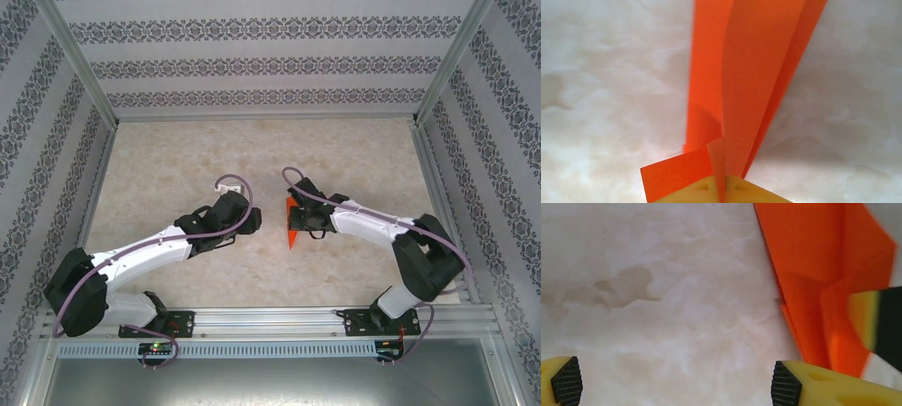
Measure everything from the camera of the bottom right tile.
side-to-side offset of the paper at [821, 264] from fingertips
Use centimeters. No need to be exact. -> 12cm to the right.
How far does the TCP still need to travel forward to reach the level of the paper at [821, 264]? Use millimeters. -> 165mm.
